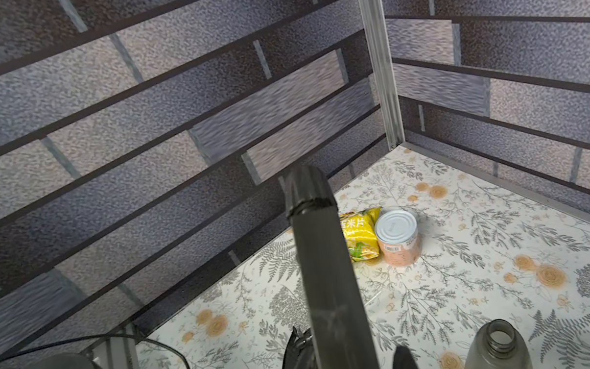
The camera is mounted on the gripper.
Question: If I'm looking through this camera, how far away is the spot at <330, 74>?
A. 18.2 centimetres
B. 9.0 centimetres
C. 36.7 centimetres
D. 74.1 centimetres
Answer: D.

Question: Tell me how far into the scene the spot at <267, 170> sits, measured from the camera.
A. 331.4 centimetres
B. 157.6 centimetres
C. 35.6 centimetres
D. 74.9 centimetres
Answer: D.

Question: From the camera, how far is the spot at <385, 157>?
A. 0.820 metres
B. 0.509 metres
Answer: A.

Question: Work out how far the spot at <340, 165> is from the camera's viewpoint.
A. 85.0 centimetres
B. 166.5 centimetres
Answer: A.

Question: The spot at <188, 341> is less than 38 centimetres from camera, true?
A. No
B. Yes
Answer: A.

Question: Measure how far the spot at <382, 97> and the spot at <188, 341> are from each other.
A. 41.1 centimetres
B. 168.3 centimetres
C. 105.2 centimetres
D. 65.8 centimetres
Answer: D.

